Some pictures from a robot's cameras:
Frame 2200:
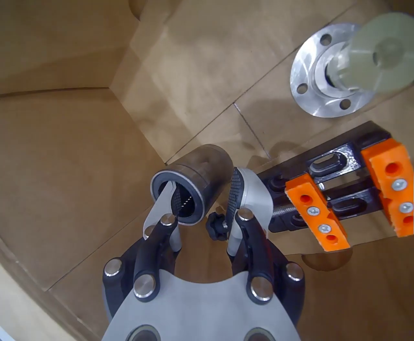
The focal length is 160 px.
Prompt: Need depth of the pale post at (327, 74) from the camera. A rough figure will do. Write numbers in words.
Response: Ten centimetres.

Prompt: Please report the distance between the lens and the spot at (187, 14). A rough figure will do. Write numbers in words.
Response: Twelve centimetres.

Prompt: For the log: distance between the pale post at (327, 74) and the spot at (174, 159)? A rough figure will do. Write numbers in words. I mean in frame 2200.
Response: Sixteen centimetres.

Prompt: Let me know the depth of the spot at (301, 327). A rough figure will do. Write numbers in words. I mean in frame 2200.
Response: Thirteen centimetres.

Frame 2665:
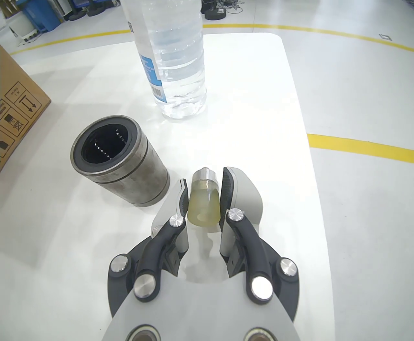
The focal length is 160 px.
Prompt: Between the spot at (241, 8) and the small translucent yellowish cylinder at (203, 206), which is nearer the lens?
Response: The small translucent yellowish cylinder at (203, 206).

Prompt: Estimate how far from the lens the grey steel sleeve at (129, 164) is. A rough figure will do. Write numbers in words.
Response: Eleven centimetres.

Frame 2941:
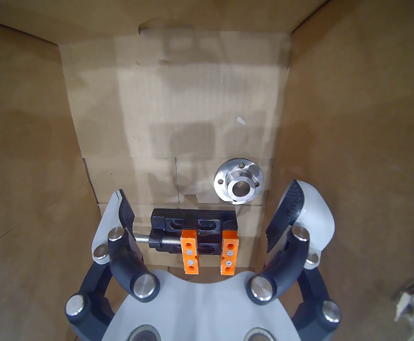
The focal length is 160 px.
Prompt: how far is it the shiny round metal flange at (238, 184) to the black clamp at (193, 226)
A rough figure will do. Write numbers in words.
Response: Seven centimetres.

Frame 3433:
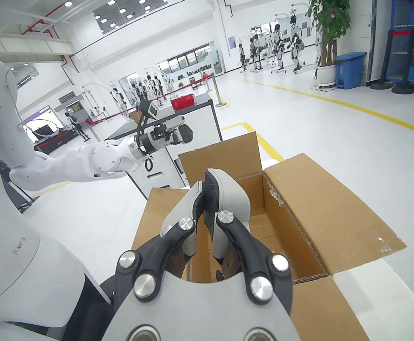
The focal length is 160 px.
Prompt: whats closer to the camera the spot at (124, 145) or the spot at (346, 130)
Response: The spot at (124, 145).

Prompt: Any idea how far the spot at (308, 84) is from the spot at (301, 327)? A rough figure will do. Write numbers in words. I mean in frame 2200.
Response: Twenty centimetres.

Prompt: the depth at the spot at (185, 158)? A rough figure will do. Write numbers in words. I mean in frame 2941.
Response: Eighteen centimetres.

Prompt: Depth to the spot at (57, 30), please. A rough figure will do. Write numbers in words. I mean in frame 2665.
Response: Two hundred twenty-four centimetres.

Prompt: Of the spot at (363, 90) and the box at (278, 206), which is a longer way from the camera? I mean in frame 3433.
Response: The spot at (363, 90).

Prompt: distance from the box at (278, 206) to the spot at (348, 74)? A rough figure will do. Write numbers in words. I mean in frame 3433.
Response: Three hundred forty-seven centimetres.

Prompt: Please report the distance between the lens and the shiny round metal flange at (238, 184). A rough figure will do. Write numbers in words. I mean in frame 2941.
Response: Eighteen centimetres.

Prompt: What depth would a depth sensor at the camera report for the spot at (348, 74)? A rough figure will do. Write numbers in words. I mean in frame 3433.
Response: Two hundred forty-two centimetres.

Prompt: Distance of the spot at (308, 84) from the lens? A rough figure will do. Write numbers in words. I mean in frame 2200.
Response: Eleven centimetres.

